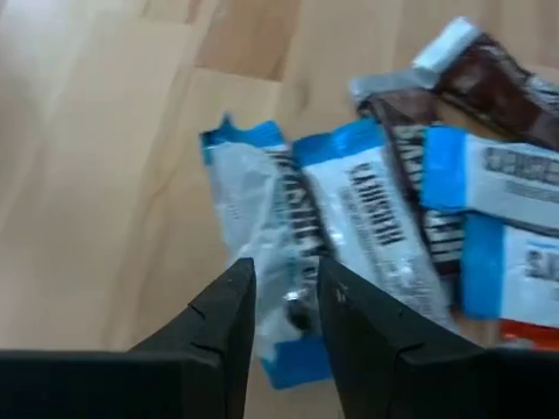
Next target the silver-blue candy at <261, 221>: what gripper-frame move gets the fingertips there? Left by 0.9 centimetres; up by 1.0 centimetres; forward by 2.0 centimetres.
